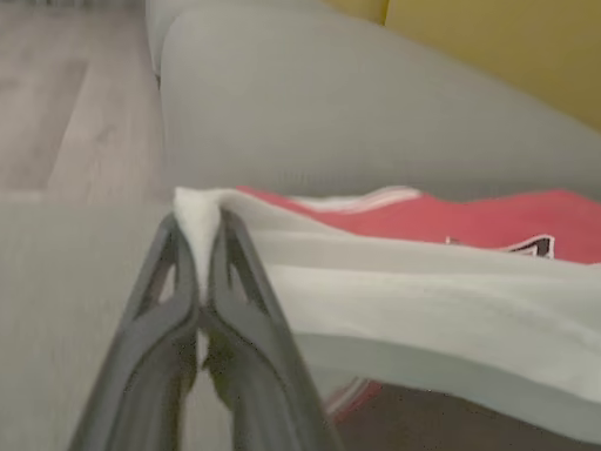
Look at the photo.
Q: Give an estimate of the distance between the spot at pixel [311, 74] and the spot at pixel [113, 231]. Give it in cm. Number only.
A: 55.5
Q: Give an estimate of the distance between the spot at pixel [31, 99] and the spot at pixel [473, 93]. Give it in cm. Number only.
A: 132.9
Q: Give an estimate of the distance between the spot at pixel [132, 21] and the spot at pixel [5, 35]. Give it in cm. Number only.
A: 76.7
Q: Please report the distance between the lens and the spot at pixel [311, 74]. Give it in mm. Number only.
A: 849
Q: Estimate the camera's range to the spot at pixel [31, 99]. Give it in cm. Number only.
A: 164.5
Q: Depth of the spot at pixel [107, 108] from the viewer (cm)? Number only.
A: 166.4
